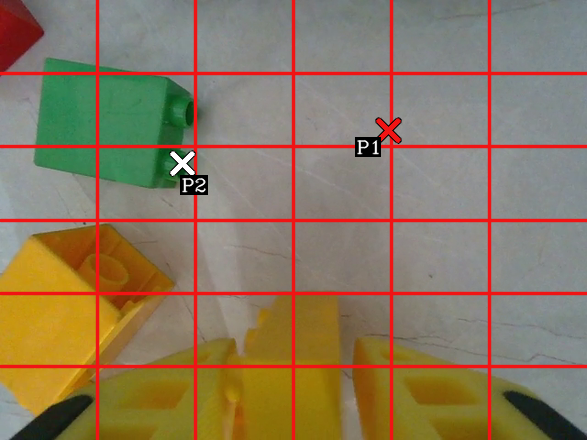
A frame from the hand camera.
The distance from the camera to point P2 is 4 inches.
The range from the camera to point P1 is 4 inches.
